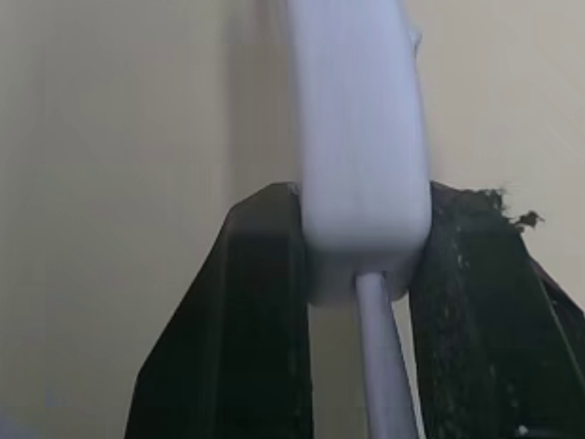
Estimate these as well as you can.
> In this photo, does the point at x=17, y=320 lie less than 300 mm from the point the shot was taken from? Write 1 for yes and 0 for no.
1
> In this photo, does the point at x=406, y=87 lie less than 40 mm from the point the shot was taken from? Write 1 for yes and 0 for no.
0
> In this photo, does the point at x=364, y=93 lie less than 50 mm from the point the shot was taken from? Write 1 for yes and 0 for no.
0
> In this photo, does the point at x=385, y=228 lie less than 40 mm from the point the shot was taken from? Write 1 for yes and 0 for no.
0
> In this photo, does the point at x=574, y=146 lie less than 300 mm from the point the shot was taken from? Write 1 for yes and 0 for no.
1
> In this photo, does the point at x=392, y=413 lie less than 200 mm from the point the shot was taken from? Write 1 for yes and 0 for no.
1
